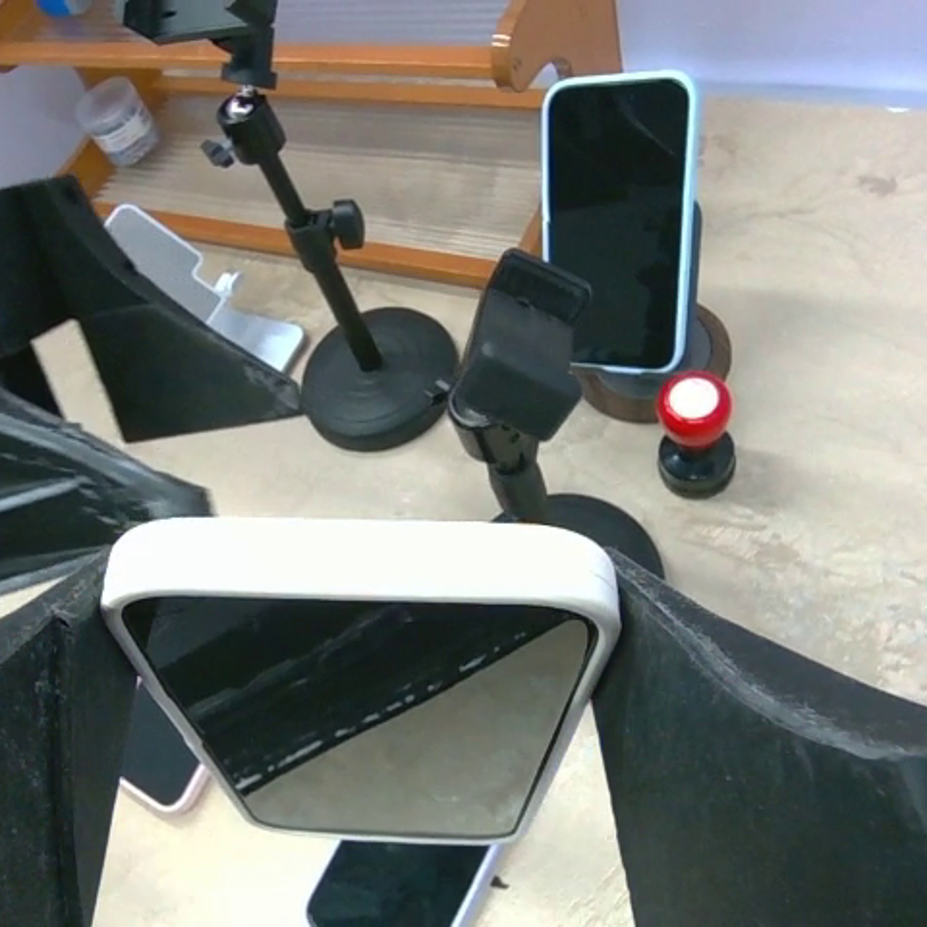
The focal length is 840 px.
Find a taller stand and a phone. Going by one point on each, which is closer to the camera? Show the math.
Taller stand: pixel (383, 362), depth ≈ 56.8 cm
Phone: pixel (615, 116), depth ≈ 40.9 cm
Compare the depths: 40.9 < 56.8
Answer: phone
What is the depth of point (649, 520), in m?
0.472
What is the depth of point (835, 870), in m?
0.067
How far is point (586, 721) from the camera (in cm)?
43.1
